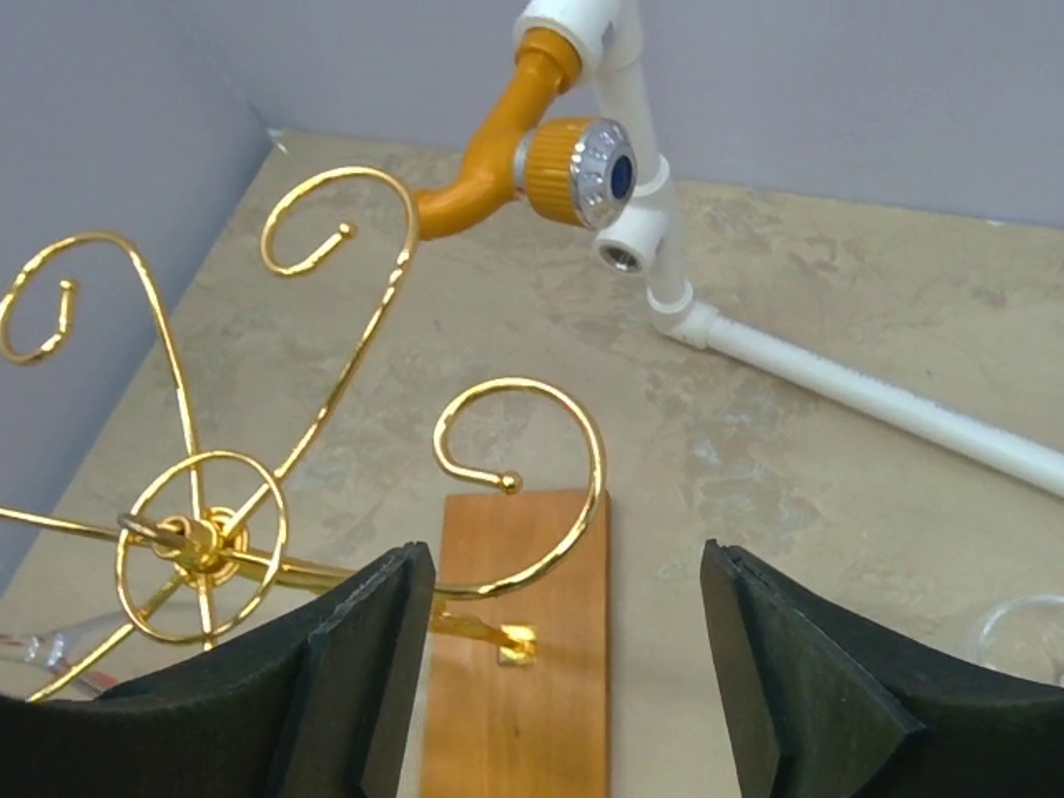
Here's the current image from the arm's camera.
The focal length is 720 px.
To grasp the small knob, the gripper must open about 4.0 cm.
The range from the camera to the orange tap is 27.5 cm.
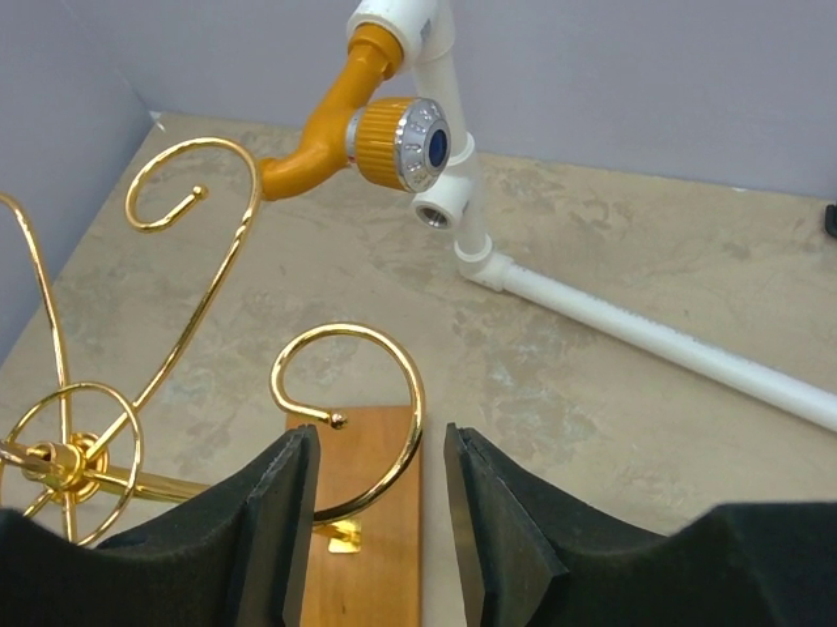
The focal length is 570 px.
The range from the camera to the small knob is 22.5 cm.
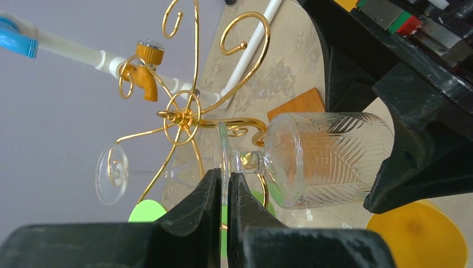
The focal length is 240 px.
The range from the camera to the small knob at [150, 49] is 33.8 cm.
